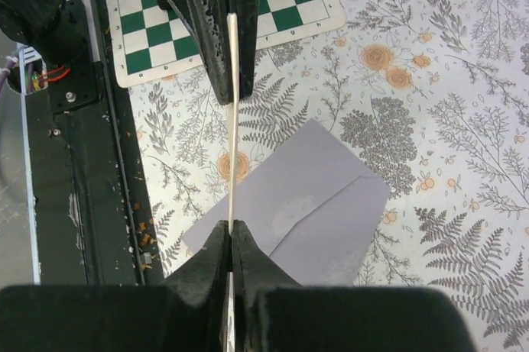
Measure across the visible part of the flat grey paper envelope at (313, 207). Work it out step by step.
True size ≈ 15.7 cm
Opposite edges: (263, 161), (365, 254)
Apparent size = √((365 - 263)² + (254 - 161)²) = 138 px
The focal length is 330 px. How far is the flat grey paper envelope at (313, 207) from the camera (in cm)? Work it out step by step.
Depth = focal length × true size / apparent size = 330 × 15.7 / 138 = 37.5 cm
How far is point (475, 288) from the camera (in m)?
0.34
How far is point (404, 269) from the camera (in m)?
0.35
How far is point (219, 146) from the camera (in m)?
0.42
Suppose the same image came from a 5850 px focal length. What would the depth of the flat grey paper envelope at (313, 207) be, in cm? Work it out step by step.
Depth = focal length × true size / apparent size = 5850 × 15.7 / 138 = 665.5 cm
